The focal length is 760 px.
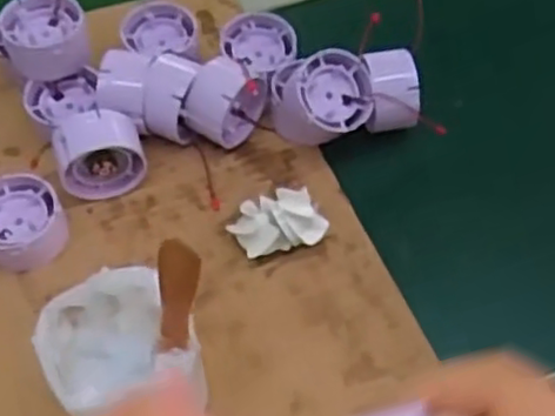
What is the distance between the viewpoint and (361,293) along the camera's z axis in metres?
0.41

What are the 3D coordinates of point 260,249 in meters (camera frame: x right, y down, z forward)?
(-0.009, 0.022, 0.411)

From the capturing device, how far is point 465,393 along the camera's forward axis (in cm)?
22.4

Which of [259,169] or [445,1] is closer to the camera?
[259,169]

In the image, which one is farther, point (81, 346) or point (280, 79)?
point (280, 79)

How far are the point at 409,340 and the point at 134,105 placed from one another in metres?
0.20

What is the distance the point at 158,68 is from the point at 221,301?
0.14 meters

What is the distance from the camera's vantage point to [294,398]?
14.82 inches

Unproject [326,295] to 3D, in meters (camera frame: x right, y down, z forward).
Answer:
(0.026, 0.047, 0.408)

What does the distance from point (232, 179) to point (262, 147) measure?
0.094 ft

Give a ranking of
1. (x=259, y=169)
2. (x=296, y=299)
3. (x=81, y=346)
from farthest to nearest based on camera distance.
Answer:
(x=259, y=169)
(x=296, y=299)
(x=81, y=346)

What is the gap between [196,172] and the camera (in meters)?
0.45

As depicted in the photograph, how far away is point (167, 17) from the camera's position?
48.5 centimetres

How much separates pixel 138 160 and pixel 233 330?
0.11m

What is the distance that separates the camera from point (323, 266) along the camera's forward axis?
1.367 ft

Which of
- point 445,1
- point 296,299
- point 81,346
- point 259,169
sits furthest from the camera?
point 445,1

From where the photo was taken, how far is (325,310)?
1.323 ft

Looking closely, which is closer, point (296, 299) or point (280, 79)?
point (296, 299)

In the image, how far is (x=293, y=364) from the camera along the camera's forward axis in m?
0.39

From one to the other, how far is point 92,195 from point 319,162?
0.435 ft

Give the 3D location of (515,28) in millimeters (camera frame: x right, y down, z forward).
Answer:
(153, -115, 489)

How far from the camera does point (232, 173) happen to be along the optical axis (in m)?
0.45

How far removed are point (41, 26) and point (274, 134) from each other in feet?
0.48
